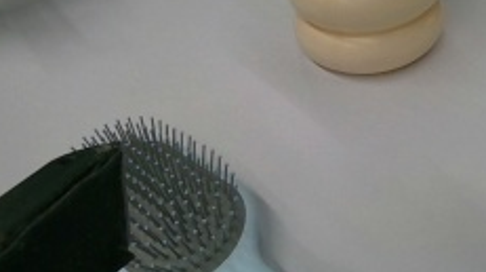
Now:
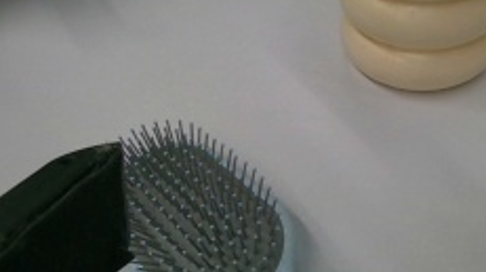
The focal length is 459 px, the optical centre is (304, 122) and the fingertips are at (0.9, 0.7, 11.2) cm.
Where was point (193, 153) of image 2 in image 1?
[153, 141]
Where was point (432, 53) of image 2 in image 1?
[377, 35]
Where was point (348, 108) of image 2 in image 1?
[305, 96]
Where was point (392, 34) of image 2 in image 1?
[337, 20]
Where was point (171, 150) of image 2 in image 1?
[132, 141]
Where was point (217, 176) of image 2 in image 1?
[177, 159]
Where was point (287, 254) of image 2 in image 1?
[249, 226]
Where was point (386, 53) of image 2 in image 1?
[334, 40]
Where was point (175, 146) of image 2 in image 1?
[137, 137]
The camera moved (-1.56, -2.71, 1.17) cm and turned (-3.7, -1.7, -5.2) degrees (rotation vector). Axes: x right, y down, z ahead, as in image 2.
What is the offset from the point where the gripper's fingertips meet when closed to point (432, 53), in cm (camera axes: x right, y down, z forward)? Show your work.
Same point in image 1: (377, 35)
Lens distortion: small
Without the rotation = (377, 35) rotated by (3.7, 1.7, 5.2) degrees = (401, 11)
Parallax in y = 11 - 53 = -42 px
Pixels from centre = 11 - 122 = -111 px
Depth = (focal length * move down - pixels from centre * move ahead) / parallax = (459 * (-2.71) - (-111) * 1.17) / (-42) = (-1243.89 - (-129.87)) / (-42) = -1114.02 / (-42) = 26.5 cm
Right of the camera = (x - centre x) * depth / focal length = (432 - 304) * 26.5 / 459 = 7.4 cm
Down from the camera = (y - centre y) * depth / focal length = (53 - 122) * 26.5 / 459 = -4.0 cm
From the fingertips = (right, down, depth) - fingertips = (7.4, -4.0, 26.5) - (0.9, 0.7, 11.2) = (6.5, -4.7, 15.3) cm
Between the fingers? no
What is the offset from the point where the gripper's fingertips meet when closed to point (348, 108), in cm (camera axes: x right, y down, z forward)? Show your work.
Same point in image 1: (305, 96)
Lens distortion: small
Without the rotation = (305, 96) rotated by (3.7, 1.7, 5.2) degrees = (322, 67)
Parallax in y = 67 - 108 = -41 px
Pixels from centre = 67 - 122 = -55 px
Depth = (focal length * move down - pixels from centre * move ahead) / parallax = (459 * (-2.71) - (-55) * 1.17) / (-41) = (-1243.89 - (-64.35)) / (-41) = -1179.54 / (-41) = 28.8 cm
Right of the camera = (x - centre x) * depth / focal length = (348 - 304) * 28.8 / 459 = 2.8 cm
Down from the camera = (y - centre y) * depth / focal length = (108 - 122) * 28.8 / 459 = -0.9 cm
From the fingertips = (right, down, depth) - fingertips = (2.8, -0.9, 28.8) - (0.9, 0.7, 11.2) = (1.9, -1.6, 17.6) cm
Between the fingers? no
